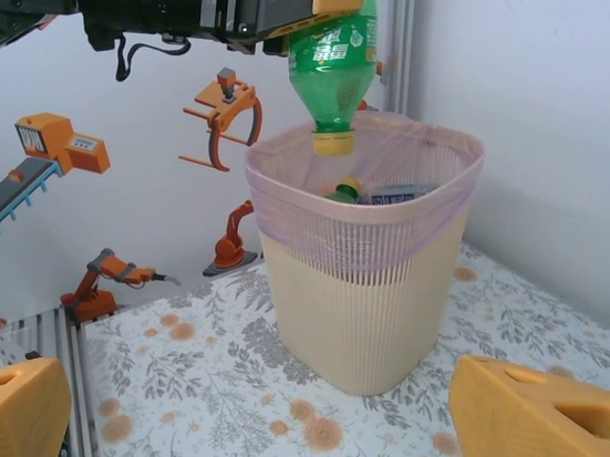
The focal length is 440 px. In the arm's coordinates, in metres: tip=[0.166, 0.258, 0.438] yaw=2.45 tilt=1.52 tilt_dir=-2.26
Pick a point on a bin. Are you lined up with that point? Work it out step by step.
Bin: at (360, 273)
Going straight down, the gripper lands: below the image
Error right in the image ~ 0.088 m
Error up in the image ~ 0.304 m
Image right, in the arm's axes = (cos(yaw), sin(yaw)) = (cos(2.45), sin(2.45)) = (-0.770, 0.638)
Image up, in the arm's axes = (-sin(yaw), cos(yaw)) = (-0.638, -0.770)
Move = error right * image right + error up * image up = 0.088 * (-0.770, 0.638) + 0.304 * (-0.638, -0.770) = (-0.262, -0.178) m
Target = tip + move = (0.166, 0.258) + (-0.262, -0.178) = (-0.096, 0.080) m
Length of the move = sqrt((-0.262)**2 + (-0.178)**2) = 0.317 m
Lined up (within 0.02 m)? 0.317 >= 0.02, so no
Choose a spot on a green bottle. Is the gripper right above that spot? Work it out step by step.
Green bottle: at (333, 52)
Going straight down, the gripper lands: below the image
Error right in the image ~ 0.052 m
Error up in the image ~ 0.241 m
Image right, in the arm's axes = (cos(yaw), sin(yaw)) = (cos(2.45), sin(2.45)) = (-0.770, 0.638)
Image up, in the arm's axes = (-sin(yaw), cos(yaw)) = (-0.638, -0.770)
Move = error right * image right + error up * image up = 0.052 * (-0.770, 0.638) + 0.241 * (-0.638, -0.770) = (-0.194, -0.152) m
Target = tip + move = (0.166, 0.258) + (-0.194, -0.152) = (-0.028, 0.106) m
Length of the move = sqrt((-0.194)**2 + (-0.152)**2) = 0.246 m
Lined up (within 0.02 m)? 0.246 >= 0.02, so no
